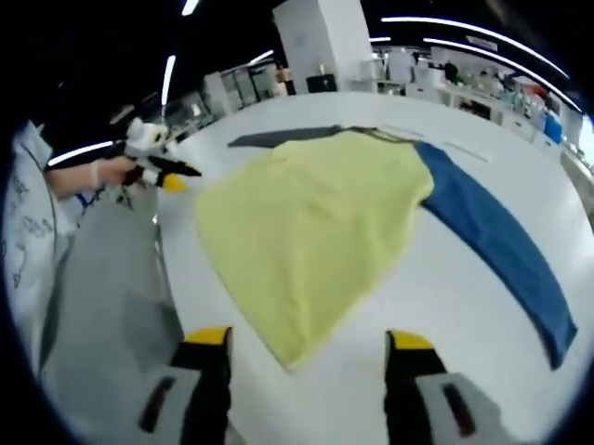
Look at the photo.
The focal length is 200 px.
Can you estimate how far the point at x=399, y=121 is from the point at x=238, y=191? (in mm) 445 mm
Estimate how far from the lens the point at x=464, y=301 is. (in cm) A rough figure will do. 11 cm
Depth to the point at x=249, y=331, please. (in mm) 151 mm
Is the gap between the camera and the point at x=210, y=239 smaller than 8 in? No
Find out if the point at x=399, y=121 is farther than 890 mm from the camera No
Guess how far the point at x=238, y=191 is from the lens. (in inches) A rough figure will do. 13 in
